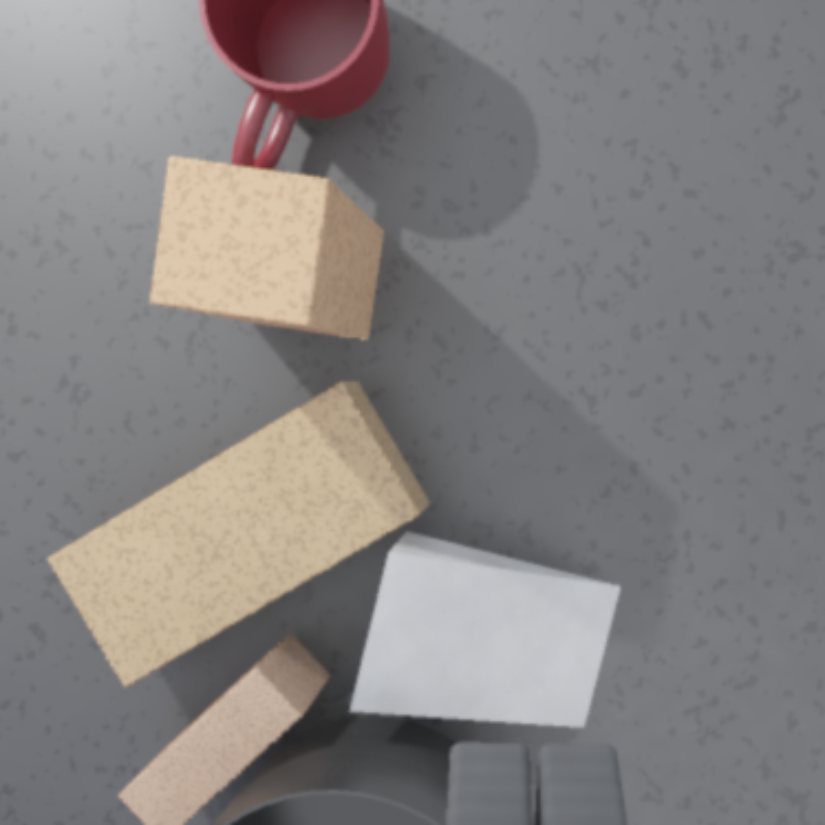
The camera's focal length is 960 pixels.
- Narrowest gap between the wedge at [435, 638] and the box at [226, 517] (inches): 0.3
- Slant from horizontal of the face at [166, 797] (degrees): 0
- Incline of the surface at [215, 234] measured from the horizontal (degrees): 0
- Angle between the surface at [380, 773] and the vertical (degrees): 1
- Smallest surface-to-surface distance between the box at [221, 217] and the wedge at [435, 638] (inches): 4.0
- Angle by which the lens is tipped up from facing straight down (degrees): 8
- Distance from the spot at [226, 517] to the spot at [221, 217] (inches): 6.1
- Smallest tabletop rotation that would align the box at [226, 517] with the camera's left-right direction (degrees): 31
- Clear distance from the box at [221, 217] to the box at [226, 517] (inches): 0.9
